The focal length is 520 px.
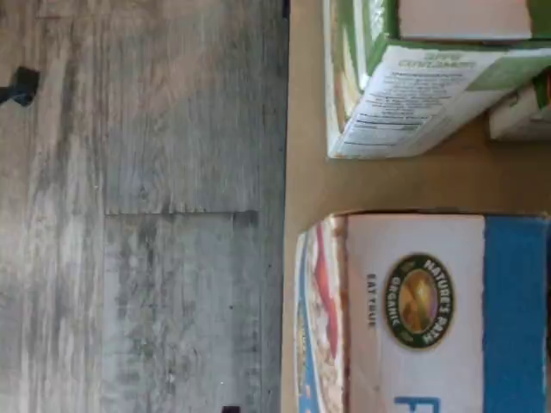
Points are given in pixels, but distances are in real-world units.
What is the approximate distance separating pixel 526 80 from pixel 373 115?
6.7 cm

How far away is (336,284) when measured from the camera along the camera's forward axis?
162mm

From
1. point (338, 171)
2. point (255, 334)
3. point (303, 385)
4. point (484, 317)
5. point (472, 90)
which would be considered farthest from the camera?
point (255, 334)

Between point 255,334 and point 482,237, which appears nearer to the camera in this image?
point 482,237

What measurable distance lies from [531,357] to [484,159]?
22.9 centimetres

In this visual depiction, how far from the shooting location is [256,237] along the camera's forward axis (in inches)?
17.29

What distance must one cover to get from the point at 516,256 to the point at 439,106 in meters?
0.091

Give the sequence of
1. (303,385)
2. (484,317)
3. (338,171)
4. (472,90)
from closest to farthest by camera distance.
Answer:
(484,317) < (472,90) < (303,385) < (338,171)

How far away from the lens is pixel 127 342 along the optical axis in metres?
0.435

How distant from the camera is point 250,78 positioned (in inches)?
17.81

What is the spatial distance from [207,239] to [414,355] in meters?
0.302

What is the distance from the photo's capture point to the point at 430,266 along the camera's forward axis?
0.520 feet

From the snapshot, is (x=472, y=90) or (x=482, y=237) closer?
(x=482, y=237)

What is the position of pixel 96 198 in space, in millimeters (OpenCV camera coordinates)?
(-160, -15, 448)

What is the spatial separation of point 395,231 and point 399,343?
34 millimetres

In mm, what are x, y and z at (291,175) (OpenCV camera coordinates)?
(6, -28, 363)

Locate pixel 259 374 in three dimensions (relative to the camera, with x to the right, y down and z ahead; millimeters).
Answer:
(-19, 131, 429)

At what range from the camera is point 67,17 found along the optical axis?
466 millimetres

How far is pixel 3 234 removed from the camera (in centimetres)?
45.0

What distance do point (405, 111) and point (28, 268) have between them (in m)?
0.357

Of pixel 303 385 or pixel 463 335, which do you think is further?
pixel 303 385

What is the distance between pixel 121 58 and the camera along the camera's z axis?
0.459 metres

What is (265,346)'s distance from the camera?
43.1cm
